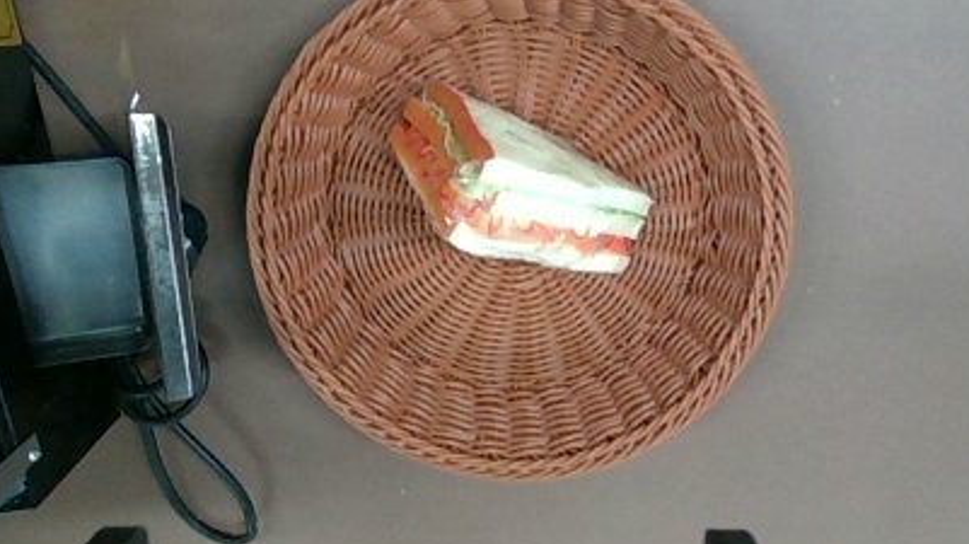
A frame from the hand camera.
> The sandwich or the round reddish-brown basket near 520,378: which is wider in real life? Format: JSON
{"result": "round reddish-brown basket"}
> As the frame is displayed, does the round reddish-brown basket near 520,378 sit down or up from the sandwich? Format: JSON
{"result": "down"}
